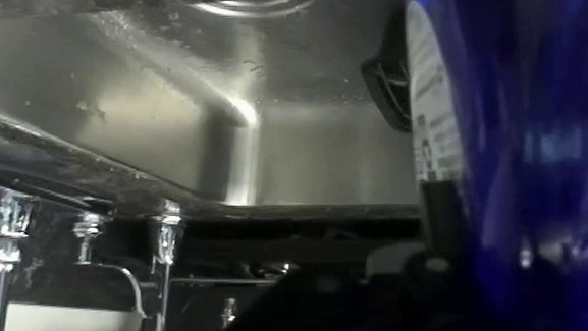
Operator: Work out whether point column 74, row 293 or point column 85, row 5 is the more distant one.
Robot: Point column 74, row 293.
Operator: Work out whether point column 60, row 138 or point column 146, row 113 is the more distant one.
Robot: Point column 146, row 113.
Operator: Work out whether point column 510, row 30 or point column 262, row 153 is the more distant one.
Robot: Point column 262, row 153.
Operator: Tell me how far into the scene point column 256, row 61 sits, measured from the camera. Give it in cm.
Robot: About 76.1 cm.
